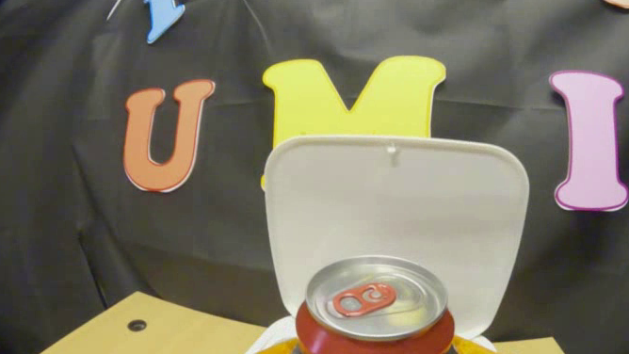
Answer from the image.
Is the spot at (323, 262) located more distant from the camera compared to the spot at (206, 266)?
No

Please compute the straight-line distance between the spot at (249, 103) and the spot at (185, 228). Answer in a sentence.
Measured point to point, the spot at (249, 103) and the spot at (185, 228) are 36.2 centimetres apart.

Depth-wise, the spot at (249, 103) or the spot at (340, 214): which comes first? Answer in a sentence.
Of the spot at (340, 214) and the spot at (249, 103), the one nearer the lens is the spot at (340, 214).

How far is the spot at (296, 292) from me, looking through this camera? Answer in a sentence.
The spot at (296, 292) has a depth from the camera of 25.2 centimetres.

